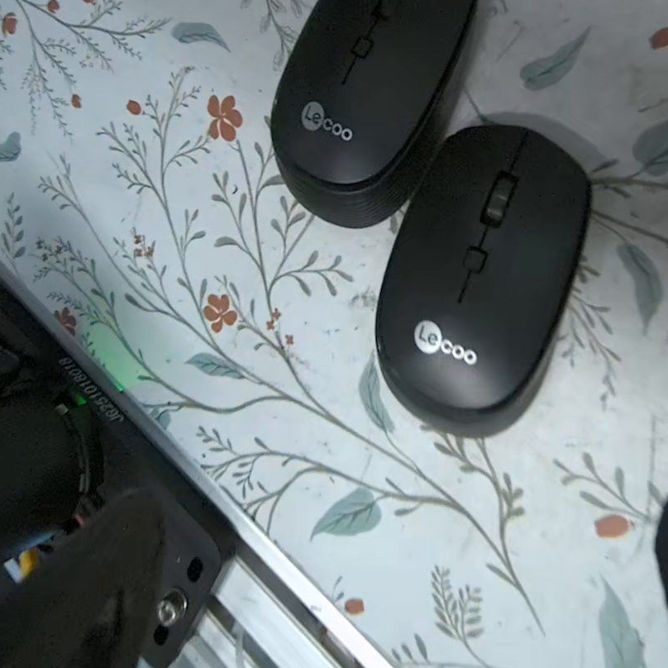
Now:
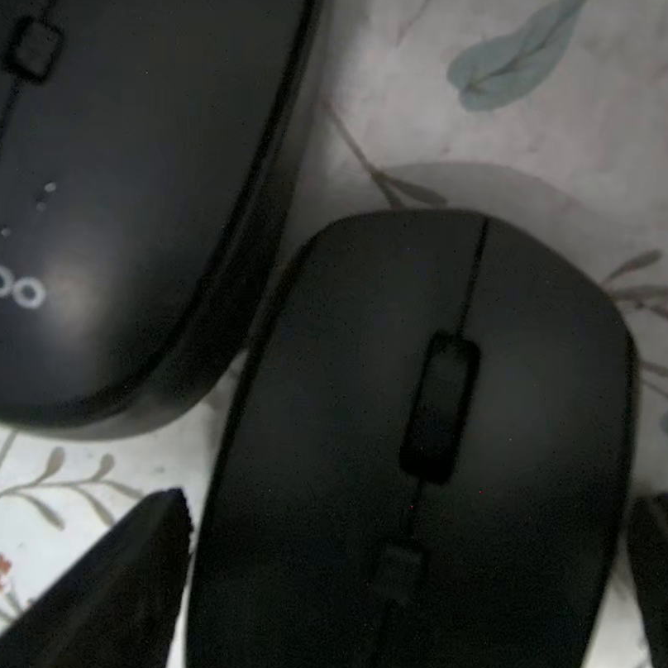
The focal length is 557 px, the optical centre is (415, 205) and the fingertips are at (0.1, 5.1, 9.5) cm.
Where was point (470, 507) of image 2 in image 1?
[507, 242]
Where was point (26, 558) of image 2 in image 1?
[288, 311]
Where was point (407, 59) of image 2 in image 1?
[502, 66]
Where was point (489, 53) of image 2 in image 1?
[539, 64]
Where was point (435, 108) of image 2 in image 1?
[513, 89]
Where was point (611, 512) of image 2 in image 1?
[572, 253]
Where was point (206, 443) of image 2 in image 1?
[387, 249]
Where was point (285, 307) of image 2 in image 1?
[437, 158]
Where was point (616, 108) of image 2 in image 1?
[597, 90]
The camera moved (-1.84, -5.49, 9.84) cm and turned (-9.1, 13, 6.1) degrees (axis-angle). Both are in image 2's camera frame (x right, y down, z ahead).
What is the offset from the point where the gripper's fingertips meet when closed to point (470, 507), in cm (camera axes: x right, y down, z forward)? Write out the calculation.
Same point in image 1: (507, 242)
Lens distortion: small
Corrected for the turn = (507, 242) rotated by (9.1, -13, -6.1) degrees = (378, 150)
Shift in y = 150 - 507 = -357 px
Pixels from centre = 150 - 205 = -55 px
Depth = (focal length * move down - pixels from centre * move ahead) / shift = (557 * (-5.49) - (-55) * 9.84) / (-357) = (-3057.93 - (-541.2)) / (-357) = -2516.73 / (-357) = 7.0 cm
Right of the camera ~ 0.7 cm
Down from the camera ~ 3.6 cm
Offset = (right, down, depth) - fingertips = (0.7, 3.6, 7.0) - (0.1, 5.1, 9.5) = (0.6, -1.5, -2.5) cm
Between the fingers? no
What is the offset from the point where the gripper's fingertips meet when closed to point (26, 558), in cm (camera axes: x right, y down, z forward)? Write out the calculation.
Same point in image 1: (288, 311)
Lens distortion: small
Corrected for the turn = (288, 311) rotated by (9.1, -13, -6.1) degrees = (158, 246)
Shift in y = 246 - 558 = -312 px
Pixels from centre = 246 - 205 = 41 px
Depth = (focal length * move down - pixels from centre * move ahead) / shift = (557 * (-5.49) - 41 * 9.84) / (-312) = (-3057.93 - 403.44) / (-312) = -3461.37 / (-312) = 11.1 cm
Right of the camera ~ -7.8 cm
Down from the camera ~ 6.6 cm
Offset = (right, down, depth) - fingertips = (-7.8, 6.6, 11.1) - (0.1, 5.1, 9.5) = (-7.9, 1.5, 1.6) cm
Between the fingers? no
